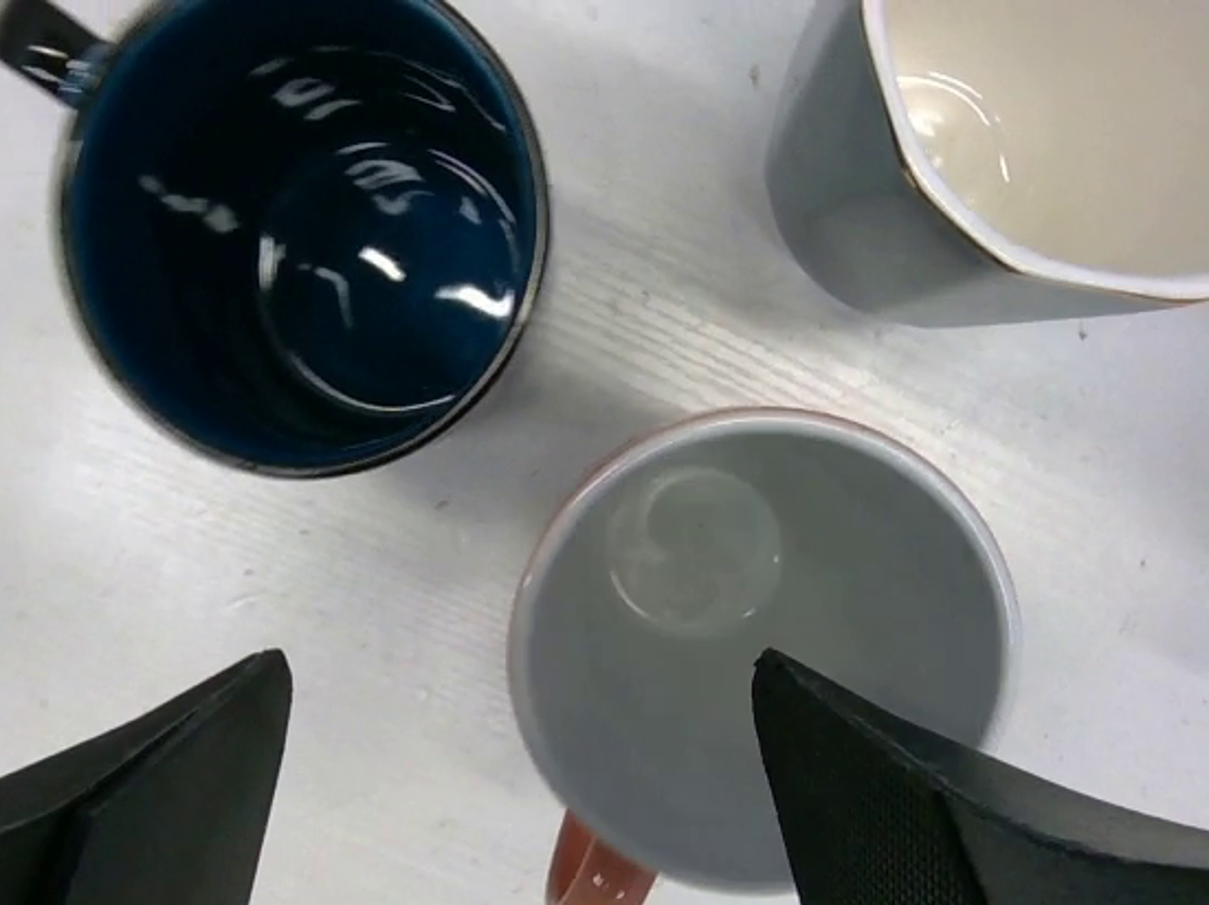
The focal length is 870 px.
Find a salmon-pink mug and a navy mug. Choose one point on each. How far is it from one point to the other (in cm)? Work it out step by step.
Salmon-pink mug: at (693, 682), depth ≈ 23.4 cm
Navy mug: at (304, 220), depth ≈ 22.4 cm
Difference in the image plane ≈ 15.9 cm
Depth difference = 23.4 − 22.4 = 1.0 cm
Straight-line distance = √(difference in the image plane² + depth difference²) = √(15.9² + 1.0²) = 15.9 cm
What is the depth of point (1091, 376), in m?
0.23
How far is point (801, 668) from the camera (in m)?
0.13
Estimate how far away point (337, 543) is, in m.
0.25
